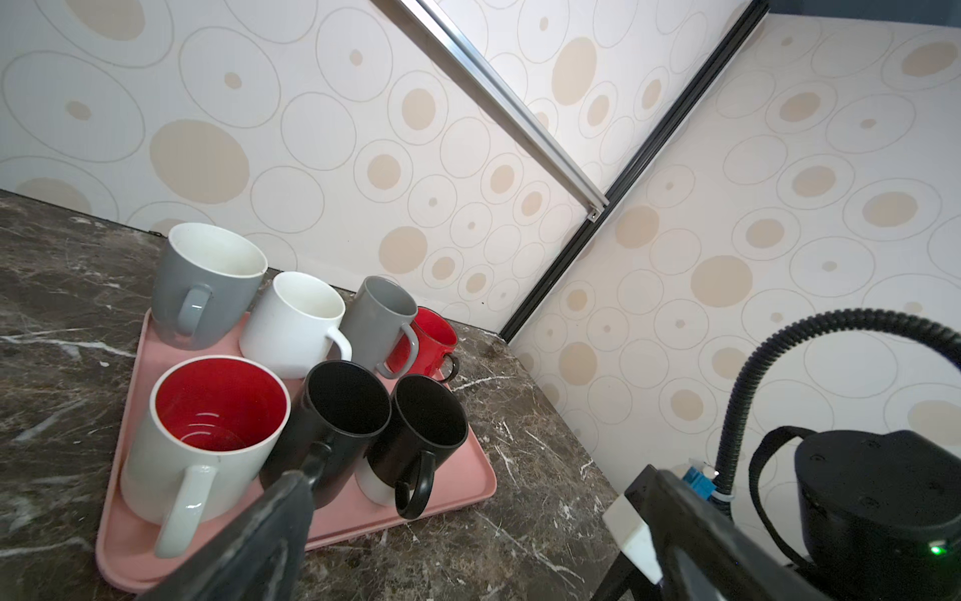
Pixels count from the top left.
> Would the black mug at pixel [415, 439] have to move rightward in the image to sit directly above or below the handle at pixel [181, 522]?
no
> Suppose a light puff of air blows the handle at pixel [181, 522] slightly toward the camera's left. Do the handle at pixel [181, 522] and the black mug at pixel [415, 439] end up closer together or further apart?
further apart
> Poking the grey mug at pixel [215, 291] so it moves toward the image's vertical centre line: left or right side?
left
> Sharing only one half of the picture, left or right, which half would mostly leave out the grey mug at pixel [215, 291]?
right
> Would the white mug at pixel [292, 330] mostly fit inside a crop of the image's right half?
no
